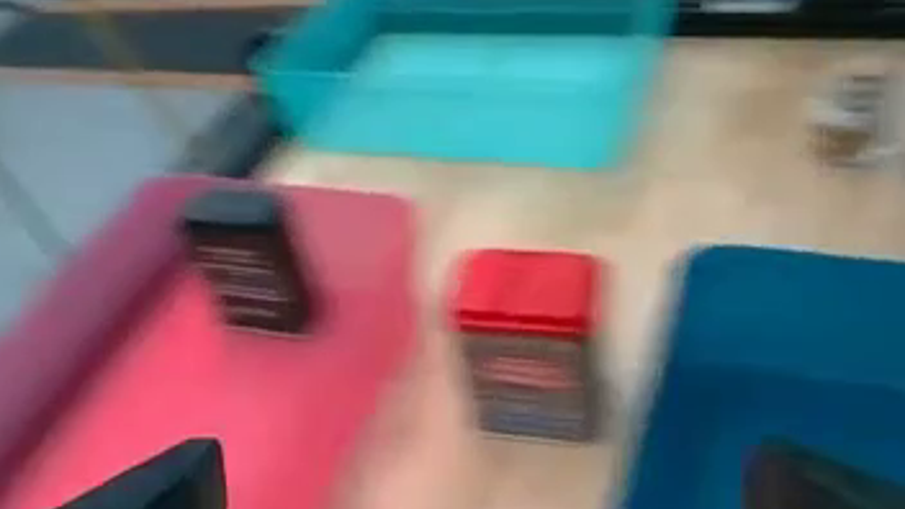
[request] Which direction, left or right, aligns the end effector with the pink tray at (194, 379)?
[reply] Left.
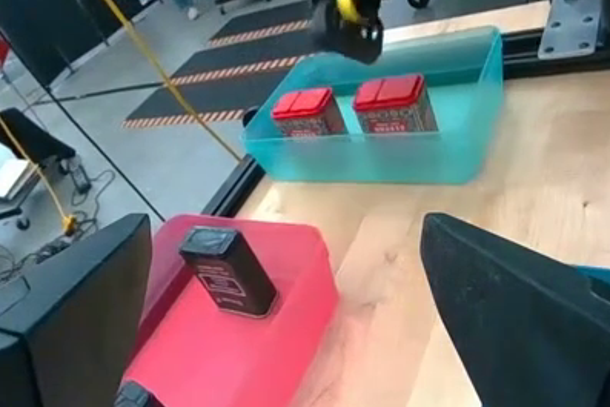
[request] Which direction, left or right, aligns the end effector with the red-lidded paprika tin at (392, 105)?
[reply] Right.
